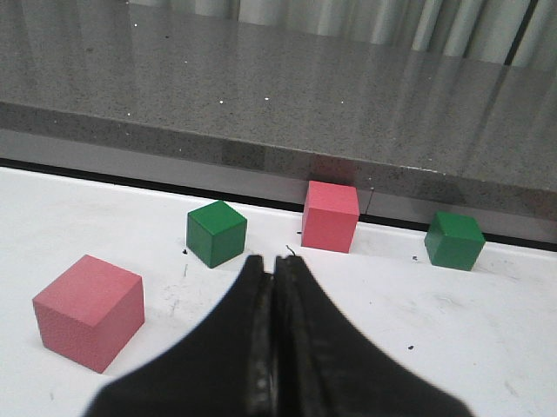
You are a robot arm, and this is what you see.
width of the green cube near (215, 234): 0.073 metres
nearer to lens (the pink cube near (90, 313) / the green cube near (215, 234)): the pink cube
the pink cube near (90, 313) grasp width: 0.079 metres
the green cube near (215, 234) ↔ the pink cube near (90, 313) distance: 0.146 metres
